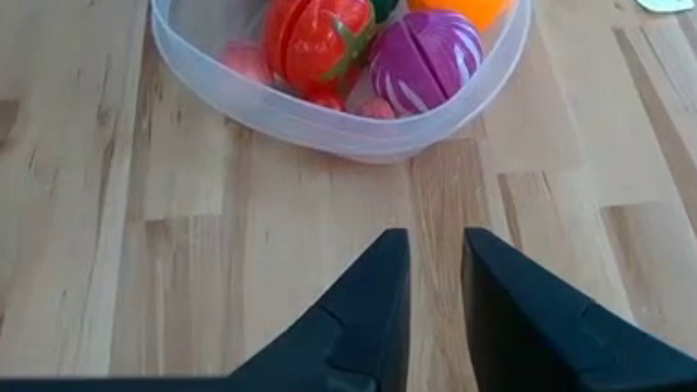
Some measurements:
What's the camera depth reading for the surface at (462, 175)?
=> approx. 29.3 cm
whats closer to the camera the surface at (131, 13) or the surface at (451, 197)
=> the surface at (451, 197)
how far away is the surface at (648, 310) from the camera in this shot
=> approx. 26.3 cm
For this image, is the surface at (205, 348) less than 54 cm away from the camera?
=> yes
what depth is the surface at (561, 94) at
=> approx. 31.7 cm
Can you tell how far the surface at (493, 361) is from the camera?
=> approx. 8.6 cm
